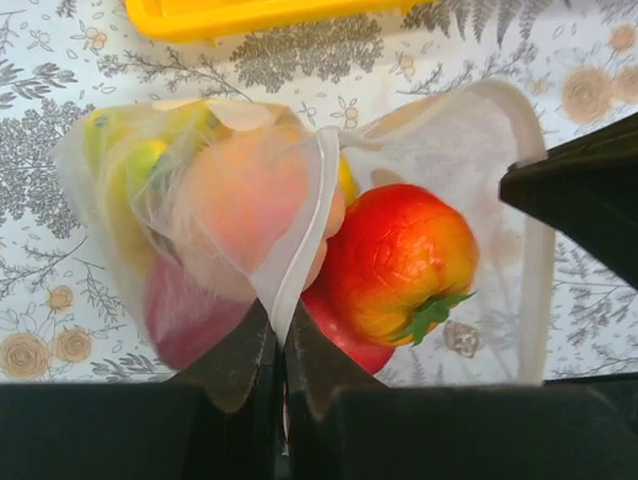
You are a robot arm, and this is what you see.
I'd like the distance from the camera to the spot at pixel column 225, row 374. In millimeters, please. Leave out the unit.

81

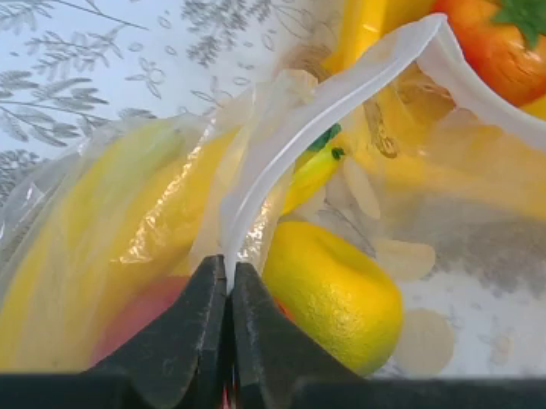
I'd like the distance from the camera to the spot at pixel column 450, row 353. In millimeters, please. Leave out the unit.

339

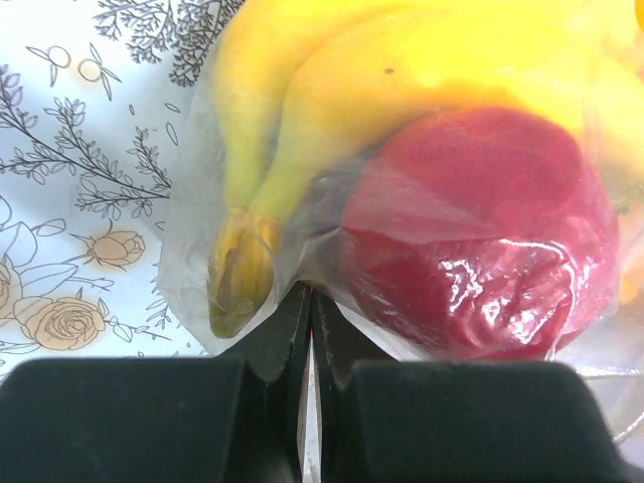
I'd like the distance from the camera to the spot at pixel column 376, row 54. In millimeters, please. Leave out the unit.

132

